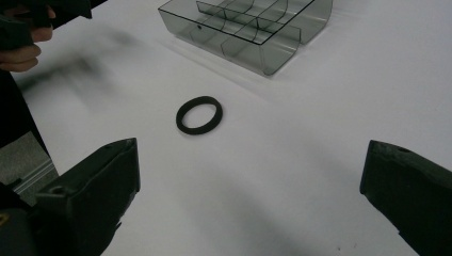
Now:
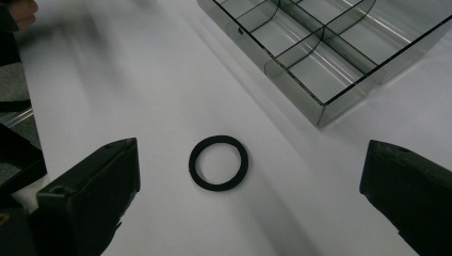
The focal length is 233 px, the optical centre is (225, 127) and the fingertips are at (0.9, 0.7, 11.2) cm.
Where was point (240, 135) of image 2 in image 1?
[213, 95]
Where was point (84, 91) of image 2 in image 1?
[83, 103]
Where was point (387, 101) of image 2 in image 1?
[313, 53]
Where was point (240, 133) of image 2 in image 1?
[213, 94]
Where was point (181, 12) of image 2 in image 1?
[156, 40]
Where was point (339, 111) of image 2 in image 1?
[279, 63]
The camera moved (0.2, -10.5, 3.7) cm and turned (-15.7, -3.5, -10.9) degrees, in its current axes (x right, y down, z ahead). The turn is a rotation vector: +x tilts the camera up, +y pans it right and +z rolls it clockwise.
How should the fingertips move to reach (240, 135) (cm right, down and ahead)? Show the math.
Same point in image 1: (213, 95)
Lens distortion: small
With the camera's turn undone = (213, 95) rotated by (15.7, 3.5, 10.9) degrees = (240, 26)
Disparity in y = 26 − 135 = -109 px
Pixels from centre = 26 − 127 = -101 px
Depth = (focal length × move down − pixels from centre × move ahead) / disparity = (233 × (-10.5) − (-101) × 3.7) / (-109) = (-2446.5 − (-373.7)) / (-109) = -2072.8 / (-109) = 19.0 cm
Right of the camera = (x − centre x) × depth / focal length = (240 − 225) × 19.0 / 233 = 1.2 cm
Down from the camera = (y − centre y) × depth / focal length = (135 − 127) × 19.0 / 233 = 0.7 cm
Offset = (right, down, depth) − fingertips = (1.2, 0.7, 19.0) − (0.9, 0.7, 11.2) = (0.3, 0.0, 7.8) cm
Would the fingertips close on that exact spot? no
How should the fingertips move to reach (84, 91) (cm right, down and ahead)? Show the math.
Same point in image 1: (83, 103)
Lens distortion: small
With the camera's turn undone = (83, 103) rotated by (15.7, 3.5, 10.9) degrees = (104, 10)
Disparity in y = 10 − 91 = -81 px
Pixels from centre = 10 − 127 = -117 px
Depth = (focal length × move down − pixels from centre × move ahead) / disparity = (233 × (-10.5) − (-117) × 3.7) / (-81) = (-2446.5 − (-432.9)) / (-81) = -2013.6 / (-81) = 24.9 cm
Right of the camera ≈ -15.2 cm
Down from the camera ≈ -4.0 cm
Offset = (right, down, depth) − fingertips = (-15.2, -4.0, 24.9) − (0.9, 0.7, 11.2) = (-16.1, -4.7, 13.7) cm
Would the fingertips close on that exact spot? no
